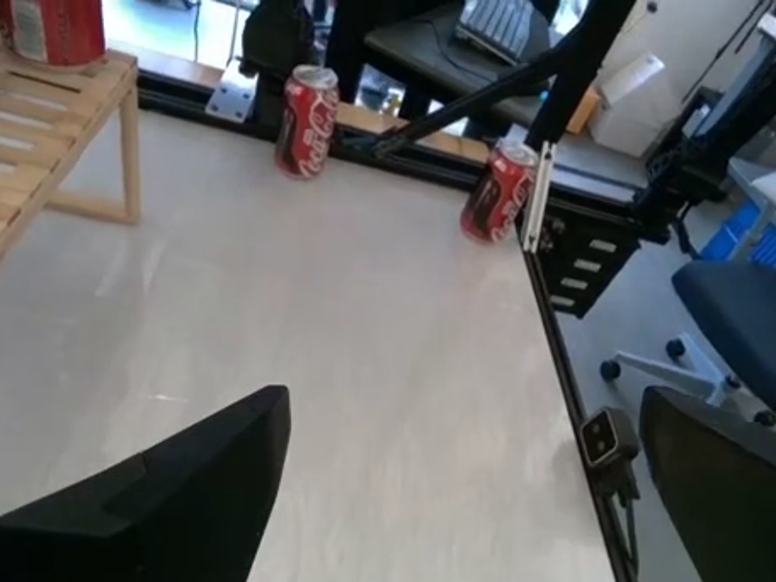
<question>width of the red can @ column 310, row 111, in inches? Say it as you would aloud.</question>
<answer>Two inches</answer>
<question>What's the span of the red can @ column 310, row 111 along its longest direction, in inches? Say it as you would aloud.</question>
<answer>Five inches</answer>
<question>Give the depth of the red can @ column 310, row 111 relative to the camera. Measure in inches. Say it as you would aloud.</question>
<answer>Twenty-five inches</answer>
